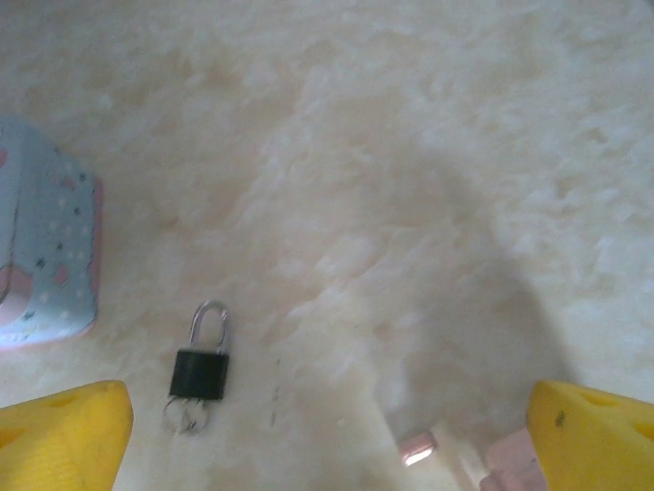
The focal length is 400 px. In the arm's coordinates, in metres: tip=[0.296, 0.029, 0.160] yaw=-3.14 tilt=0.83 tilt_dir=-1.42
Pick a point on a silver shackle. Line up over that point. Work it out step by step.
Silver shackle: at (194, 328)
Spot straight below the gripper: (368, 403)
Gap right in the image: about -0.111 m
Gap up in the image: about 0.046 m
Image right, in the arm's axes = (cos(yaw), sin(yaw)) = (cos(-3.14), sin(-3.14)) = (-1.000, -0.002)
Image up, in the arm's axes = (-sin(yaw), cos(yaw)) = (0.002, -1.000)
Move = gap right * image right + gap up * image up = -0.111 * (-1.000, -0.002) + 0.046 * (0.002, -1.000) = (0.111, -0.046) m
Target = tip + move = (0.296, 0.029) + (0.111, -0.046) = (0.407, -0.017) m
Length of the move = sqrt(0.111^2 + (-0.046)^2) = 0.120 m
Lined up before the move (within 0.02 m)? 0.120 >= 0.02, so no
